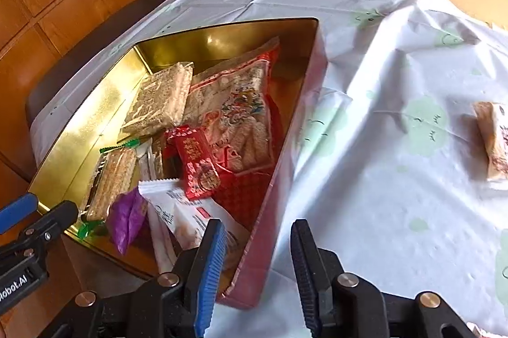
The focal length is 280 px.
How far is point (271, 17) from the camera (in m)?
0.388
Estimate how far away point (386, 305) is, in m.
0.067
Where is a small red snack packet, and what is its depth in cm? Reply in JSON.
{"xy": [201, 179], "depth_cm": 19.9}
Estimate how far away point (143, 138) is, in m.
0.292
